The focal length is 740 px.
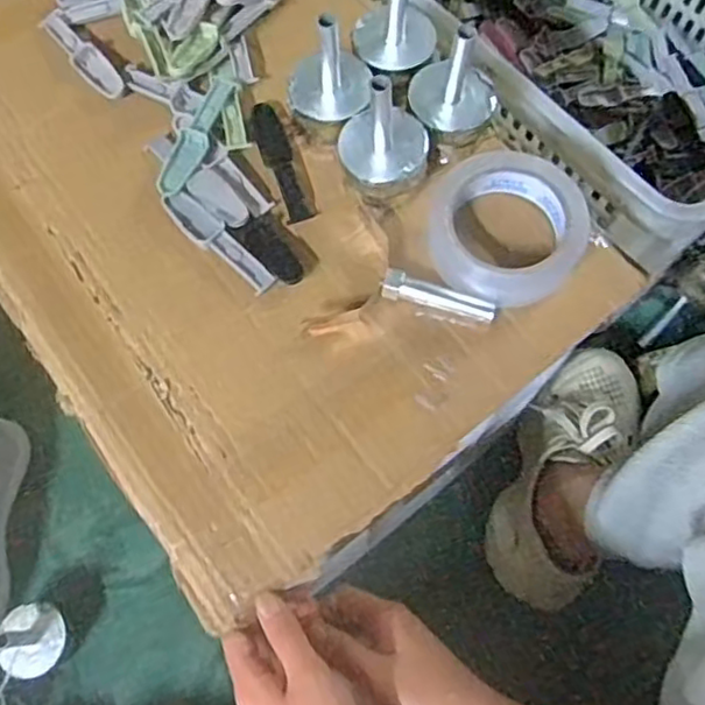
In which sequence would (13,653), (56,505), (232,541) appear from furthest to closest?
(56,505), (13,653), (232,541)

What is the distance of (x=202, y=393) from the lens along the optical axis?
492 mm

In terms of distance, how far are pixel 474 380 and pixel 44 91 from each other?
0.40 metres

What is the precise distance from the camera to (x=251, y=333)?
50.5cm

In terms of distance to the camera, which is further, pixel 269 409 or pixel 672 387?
pixel 672 387

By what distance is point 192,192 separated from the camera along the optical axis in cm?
53.0

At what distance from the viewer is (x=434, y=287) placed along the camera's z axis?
50.5 cm

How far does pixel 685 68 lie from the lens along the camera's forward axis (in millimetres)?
824

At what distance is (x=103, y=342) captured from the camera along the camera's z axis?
1.651ft

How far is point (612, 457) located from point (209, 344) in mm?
394

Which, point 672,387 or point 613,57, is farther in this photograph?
point 613,57

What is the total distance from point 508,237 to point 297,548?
10.11 inches

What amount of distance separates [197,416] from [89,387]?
7.5 centimetres

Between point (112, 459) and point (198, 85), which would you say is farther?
point (198, 85)

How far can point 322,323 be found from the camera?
1.654 feet

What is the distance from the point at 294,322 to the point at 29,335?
180 millimetres

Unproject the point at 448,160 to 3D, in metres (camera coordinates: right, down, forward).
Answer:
(0.071, -0.144, 0.543)

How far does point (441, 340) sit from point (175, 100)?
0.28 metres

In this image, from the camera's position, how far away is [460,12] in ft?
2.87

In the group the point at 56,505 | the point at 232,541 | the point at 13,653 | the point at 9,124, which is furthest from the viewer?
the point at 56,505

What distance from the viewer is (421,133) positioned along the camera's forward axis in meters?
0.51

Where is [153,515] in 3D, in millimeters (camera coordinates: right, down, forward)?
(-123, 98, 466)

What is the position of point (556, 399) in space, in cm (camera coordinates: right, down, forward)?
(20.1, 4.3, 74.8)
